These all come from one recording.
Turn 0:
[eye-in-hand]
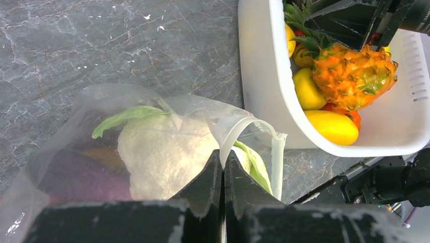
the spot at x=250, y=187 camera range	8.9 centimeters
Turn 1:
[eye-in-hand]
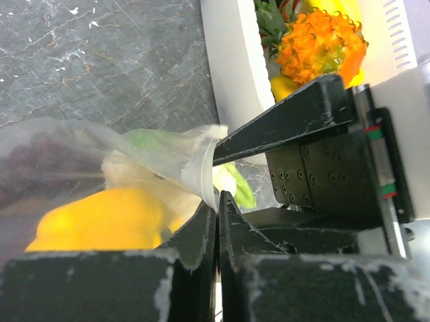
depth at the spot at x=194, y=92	40.6 centimeters
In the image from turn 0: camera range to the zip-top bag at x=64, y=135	30.3 centimeters
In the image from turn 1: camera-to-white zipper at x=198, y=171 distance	15.3 centimeters
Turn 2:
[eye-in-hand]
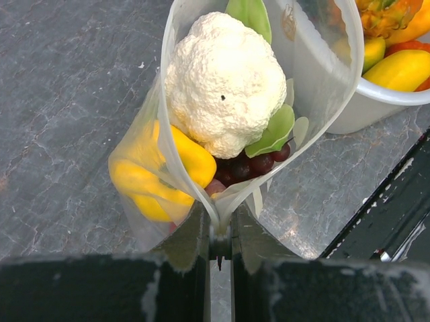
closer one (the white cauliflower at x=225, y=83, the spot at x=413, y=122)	the white cauliflower at x=225, y=83
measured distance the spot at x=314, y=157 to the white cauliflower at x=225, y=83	22.4 centimeters
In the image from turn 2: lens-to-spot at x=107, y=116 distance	38.9 centimeters
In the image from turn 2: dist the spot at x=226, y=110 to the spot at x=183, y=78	4.0 centimeters
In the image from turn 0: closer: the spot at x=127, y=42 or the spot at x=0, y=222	the spot at x=0, y=222
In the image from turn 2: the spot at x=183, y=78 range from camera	21.8 centimeters
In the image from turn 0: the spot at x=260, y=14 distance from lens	33.9 centimeters
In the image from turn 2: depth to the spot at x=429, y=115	41.7 centimeters
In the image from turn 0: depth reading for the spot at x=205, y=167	11.5 centimeters
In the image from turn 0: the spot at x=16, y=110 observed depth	29.3 centimeters
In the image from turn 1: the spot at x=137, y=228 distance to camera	23.4 centimeters
